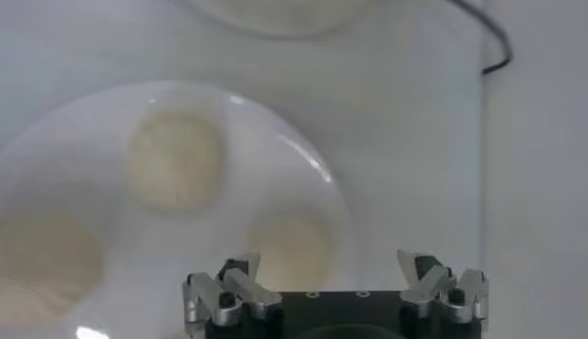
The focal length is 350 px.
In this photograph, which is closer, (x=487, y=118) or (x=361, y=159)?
(x=361, y=159)

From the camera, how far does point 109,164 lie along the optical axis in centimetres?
29.8

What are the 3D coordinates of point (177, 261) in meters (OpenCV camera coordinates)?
(-0.101, 0.080, 0.306)

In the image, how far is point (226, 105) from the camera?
0.321 meters

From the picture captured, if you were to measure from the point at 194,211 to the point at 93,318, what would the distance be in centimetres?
11.4

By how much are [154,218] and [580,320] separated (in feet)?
1.280

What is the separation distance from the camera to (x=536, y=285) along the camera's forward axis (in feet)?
1.105

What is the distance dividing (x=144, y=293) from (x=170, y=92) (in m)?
0.172

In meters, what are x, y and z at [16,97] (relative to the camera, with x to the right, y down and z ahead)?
(-0.225, -0.058, 0.295)

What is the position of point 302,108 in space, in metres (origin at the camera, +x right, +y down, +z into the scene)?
(0.010, -0.063, 0.365)

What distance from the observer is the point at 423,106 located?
1.336ft

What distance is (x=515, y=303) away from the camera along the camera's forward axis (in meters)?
0.355

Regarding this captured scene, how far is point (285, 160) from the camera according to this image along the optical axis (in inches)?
13.04

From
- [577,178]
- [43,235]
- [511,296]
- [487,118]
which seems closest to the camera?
[43,235]

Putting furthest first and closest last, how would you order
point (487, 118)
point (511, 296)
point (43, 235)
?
point (487, 118) → point (511, 296) → point (43, 235)

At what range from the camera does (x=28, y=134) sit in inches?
10.83

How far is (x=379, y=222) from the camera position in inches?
14.62

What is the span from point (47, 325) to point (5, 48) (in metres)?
0.225

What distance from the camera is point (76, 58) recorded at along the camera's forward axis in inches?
12.28

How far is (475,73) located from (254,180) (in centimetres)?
32.0

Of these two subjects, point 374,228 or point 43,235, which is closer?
point 43,235

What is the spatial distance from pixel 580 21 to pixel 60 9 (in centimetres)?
49.2

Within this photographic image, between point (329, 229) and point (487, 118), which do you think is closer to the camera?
point (329, 229)
